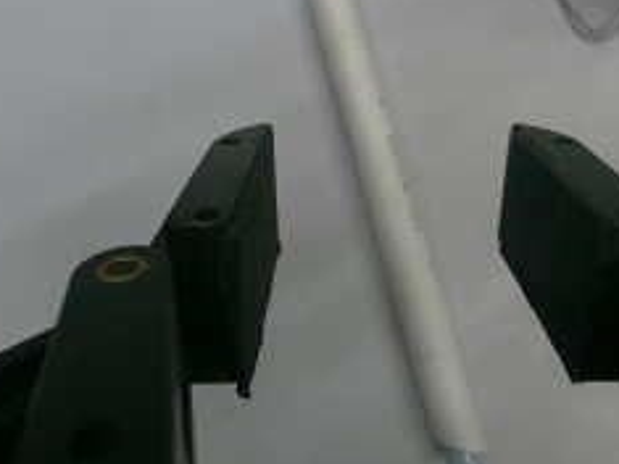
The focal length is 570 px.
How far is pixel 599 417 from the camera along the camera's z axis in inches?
6.16

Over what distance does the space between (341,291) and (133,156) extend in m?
0.07

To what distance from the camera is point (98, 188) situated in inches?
6.55

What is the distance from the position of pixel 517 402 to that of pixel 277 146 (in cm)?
9.9

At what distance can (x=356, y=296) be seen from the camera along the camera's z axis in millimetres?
162

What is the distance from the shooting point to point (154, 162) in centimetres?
16.7

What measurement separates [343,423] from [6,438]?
10.4 cm

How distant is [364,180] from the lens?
0.16 meters

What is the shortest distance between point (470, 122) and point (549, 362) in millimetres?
73

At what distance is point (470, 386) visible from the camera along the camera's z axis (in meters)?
0.16

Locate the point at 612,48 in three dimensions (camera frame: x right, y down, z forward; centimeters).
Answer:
(9.6, -5.8, 17.1)

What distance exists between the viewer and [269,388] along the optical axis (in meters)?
0.16

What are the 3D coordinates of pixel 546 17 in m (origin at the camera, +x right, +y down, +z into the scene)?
(0.075, -0.068, 0.173)

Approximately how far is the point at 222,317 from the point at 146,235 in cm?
9.5

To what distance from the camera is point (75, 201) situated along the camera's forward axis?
166 mm

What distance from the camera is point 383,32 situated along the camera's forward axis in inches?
6.79

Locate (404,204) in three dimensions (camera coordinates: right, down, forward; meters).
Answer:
(0.026, -0.008, 0.155)

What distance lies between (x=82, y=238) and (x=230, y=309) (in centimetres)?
10.3
